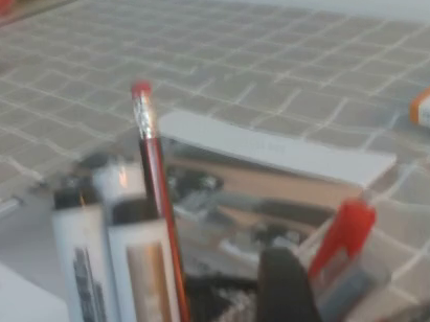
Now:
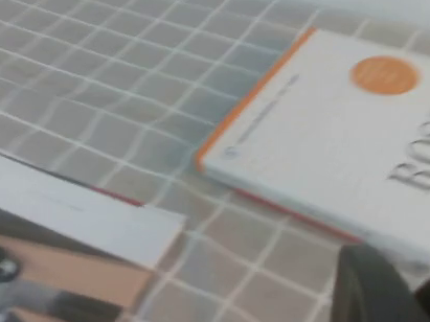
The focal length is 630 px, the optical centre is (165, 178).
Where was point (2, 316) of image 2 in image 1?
[205, 211]
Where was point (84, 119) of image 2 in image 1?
[280, 97]
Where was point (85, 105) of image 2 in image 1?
[280, 89]
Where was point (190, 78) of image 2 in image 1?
[389, 74]
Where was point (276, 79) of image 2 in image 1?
out of view
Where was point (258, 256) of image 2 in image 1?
out of view
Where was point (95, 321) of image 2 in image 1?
[304, 217]
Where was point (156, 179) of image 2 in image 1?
[360, 133]
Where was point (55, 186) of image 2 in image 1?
[255, 134]
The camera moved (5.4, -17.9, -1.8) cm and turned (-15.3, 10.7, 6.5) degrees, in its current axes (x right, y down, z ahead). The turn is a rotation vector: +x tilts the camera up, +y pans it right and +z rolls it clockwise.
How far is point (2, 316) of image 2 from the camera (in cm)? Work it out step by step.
Same point in image 1: (205, 211)
Lens distortion: small
With the camera's turn undone = (205, 211) rotated by (15.3, -10.7, -6.5) degrees = (80, 42)
Disparity in y = 42 - 316 = -274 px
Pixels from centre = 42 - 178 = -136 px
Depth = (focal length × move down - pixels from centre × move ahead) / disparity = (630 × (-17.9) - (-136) × (-1.8)) / (-274) = (-11277 - 244.8) / (-274) = -11521.8 / (-274) = 42.1 cm
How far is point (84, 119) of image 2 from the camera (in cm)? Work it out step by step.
Same point in image 1: (280, 97)
Lens distortion: small
With the camera's turn undone = (280, 97) rotated by (15.3, -10.7, -6.5) degrees = (144, -89)
Disparity in y = -89 - 119 = -208 px
Pixels from centre = -89 - 178 = -267 px
Depth = (focal length × move down - pixels from centre × move ahead) / disparity = (630 × (-17.9) - (-267) × (-1.8)) / (-208) = (-11277 - 480.6) / (-208) = -11757.6 / (-208) = 56.5 cm
